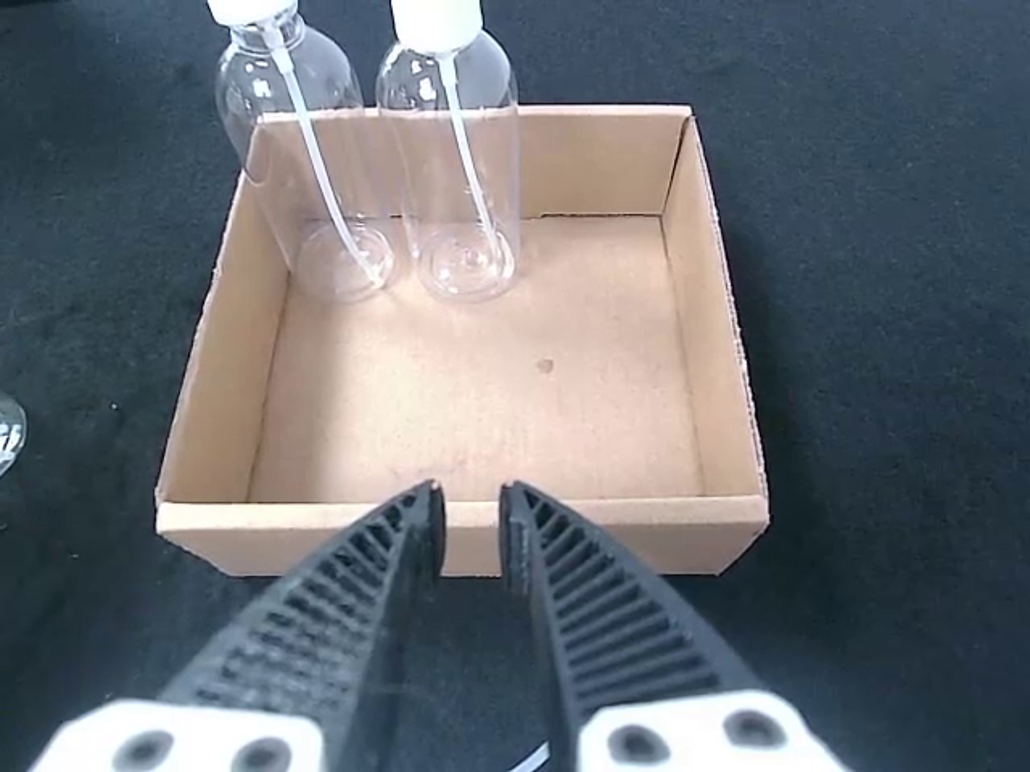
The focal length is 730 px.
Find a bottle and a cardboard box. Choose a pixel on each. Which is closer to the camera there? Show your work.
Bottle: at (444, 84), depth ≈ 20.8 cm
Cardboard box: at (591, 385), depth ≈ 25.9 cm
Comparison: 20.8 < 25.9
Answer: bottle
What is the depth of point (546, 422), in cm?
25.9
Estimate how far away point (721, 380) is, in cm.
22.7
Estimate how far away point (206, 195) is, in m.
0.308
